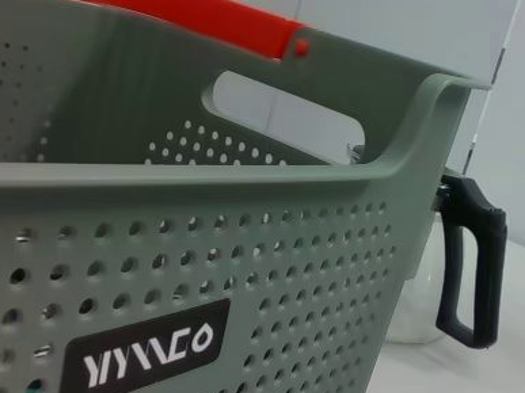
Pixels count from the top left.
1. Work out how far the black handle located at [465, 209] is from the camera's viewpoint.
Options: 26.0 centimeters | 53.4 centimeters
53.4 centimeters
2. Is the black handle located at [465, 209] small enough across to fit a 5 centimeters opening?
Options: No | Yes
Yes
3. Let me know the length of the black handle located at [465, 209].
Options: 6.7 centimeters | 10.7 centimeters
10.7 centimeters
